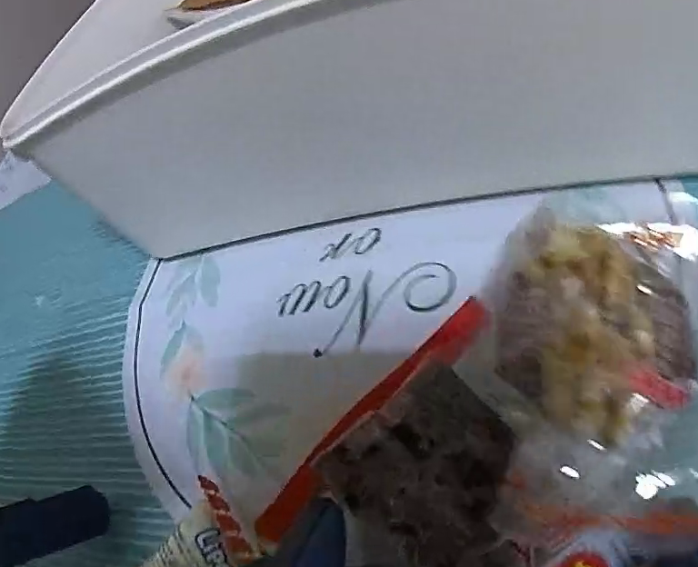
Input: Which one is closer to the lens, pixel x=129, y=339 or the white box near x=499, y=53, in this image?
A) pixel x=129, y=339
B) the white box near x=499, y=53
Output: B)
Input: distance from camera to pixel x=610, y=507?
A) 45 millimeters
B) 94 millimeters
Output: B)
Input: quick q: pixel x=377, y=366 under 60 millimeters from the cam?
A) Yes
B) No
Output: B)
